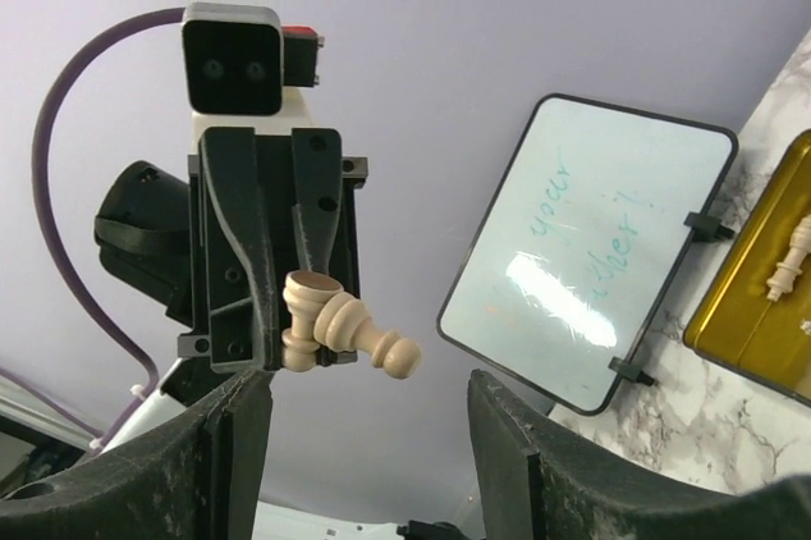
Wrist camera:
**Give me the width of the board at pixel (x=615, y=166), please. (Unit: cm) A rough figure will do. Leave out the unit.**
20

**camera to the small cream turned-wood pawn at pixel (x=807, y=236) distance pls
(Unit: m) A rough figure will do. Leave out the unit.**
0.38

